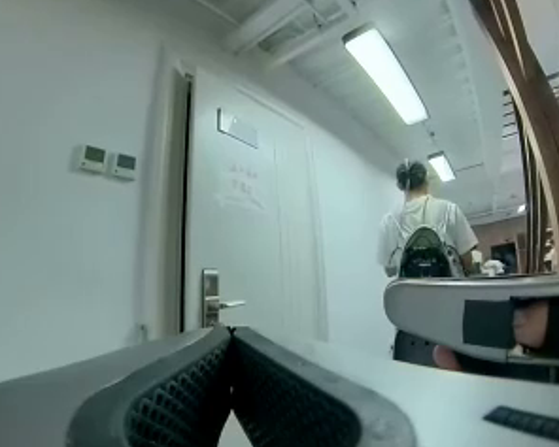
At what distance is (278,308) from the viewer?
1.41 m

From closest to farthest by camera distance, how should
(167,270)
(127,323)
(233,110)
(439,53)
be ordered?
(127,323), (167,270), (233,110), (439,53)

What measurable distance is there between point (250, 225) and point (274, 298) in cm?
39.1

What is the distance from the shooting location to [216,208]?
1.14 metres

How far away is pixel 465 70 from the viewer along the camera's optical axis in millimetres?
2300

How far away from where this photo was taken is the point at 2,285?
552mm

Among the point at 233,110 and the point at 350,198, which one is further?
the point at 350,198

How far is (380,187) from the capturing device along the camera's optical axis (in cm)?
322.7

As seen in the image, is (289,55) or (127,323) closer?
(127,323)

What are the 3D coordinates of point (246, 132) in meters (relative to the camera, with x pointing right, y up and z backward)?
(-0.160, 0.459, -1.385)

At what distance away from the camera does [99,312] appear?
0.77m

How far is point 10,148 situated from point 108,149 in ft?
1.07

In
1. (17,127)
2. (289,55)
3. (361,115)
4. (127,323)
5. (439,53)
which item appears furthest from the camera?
(361,115)

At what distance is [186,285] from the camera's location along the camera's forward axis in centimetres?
99.2

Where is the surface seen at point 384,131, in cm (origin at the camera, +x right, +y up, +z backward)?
(131.8, 111.4, -337.9)

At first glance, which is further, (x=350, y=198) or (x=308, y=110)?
(x=350, y=198)

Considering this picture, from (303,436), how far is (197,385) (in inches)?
1.42

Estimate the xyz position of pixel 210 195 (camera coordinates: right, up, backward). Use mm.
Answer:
(-276, 113, -1119)

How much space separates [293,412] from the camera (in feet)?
0.27

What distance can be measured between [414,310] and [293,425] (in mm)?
105

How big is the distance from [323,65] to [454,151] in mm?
3100

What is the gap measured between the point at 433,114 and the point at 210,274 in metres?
3.22

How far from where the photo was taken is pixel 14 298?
0.57m
